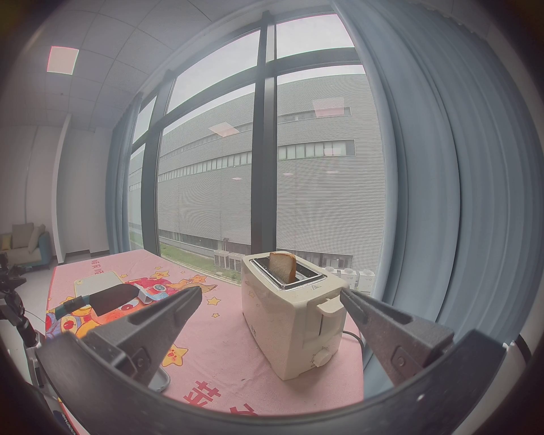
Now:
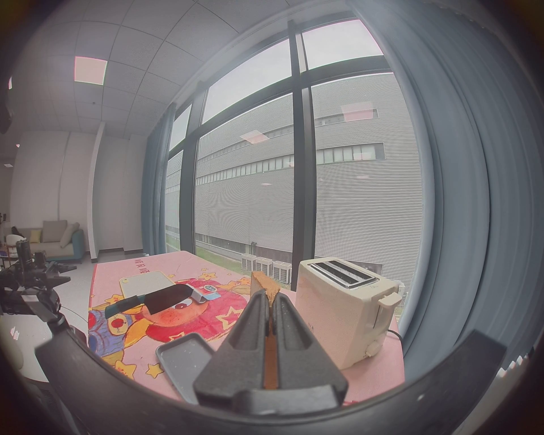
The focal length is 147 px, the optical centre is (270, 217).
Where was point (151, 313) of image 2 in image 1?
[98, 314]
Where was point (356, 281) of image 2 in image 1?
[297, 280]
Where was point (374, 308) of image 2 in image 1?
[314, 313]
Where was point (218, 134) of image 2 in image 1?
[181, 124]
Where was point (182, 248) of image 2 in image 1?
[143, 247]
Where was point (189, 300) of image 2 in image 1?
[136, 301]
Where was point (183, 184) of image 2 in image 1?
[144, 178]
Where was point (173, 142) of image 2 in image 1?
[137, 134]
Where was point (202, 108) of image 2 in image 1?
[168, 98]
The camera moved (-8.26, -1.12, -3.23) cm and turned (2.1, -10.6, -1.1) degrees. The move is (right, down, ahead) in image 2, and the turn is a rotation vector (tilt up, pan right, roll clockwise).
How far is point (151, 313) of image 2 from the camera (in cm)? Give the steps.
In image 1: (98, 314)
Lens distortion: too large to triangulate
Depth by eye ≈ 29.3 cm
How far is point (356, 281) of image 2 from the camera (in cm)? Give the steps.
In image 1: (297, 280)
Lens distortion: too large to triangulate
Depth by eye ≈ 24.2 cm
